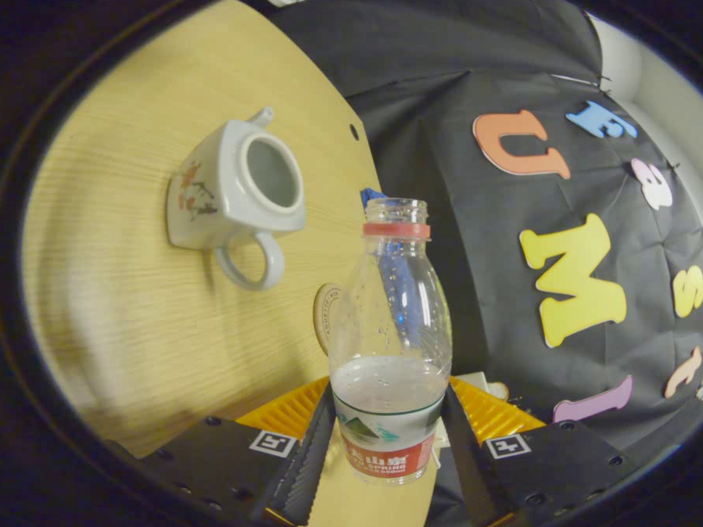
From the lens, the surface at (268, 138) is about 13 cm away.
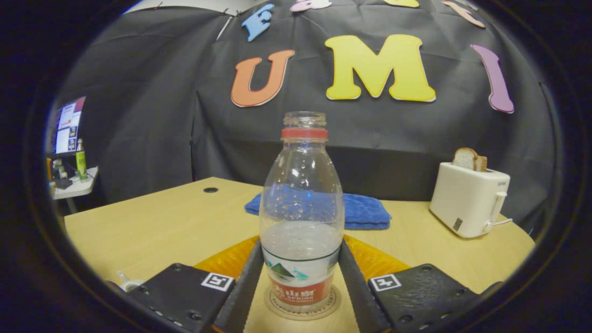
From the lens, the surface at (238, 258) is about 9 cm away.
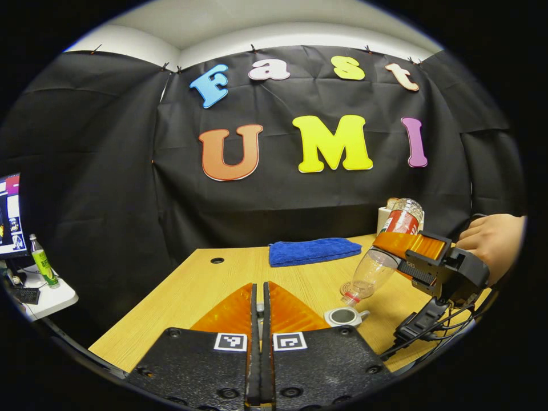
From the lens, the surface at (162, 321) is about 25 cm away.
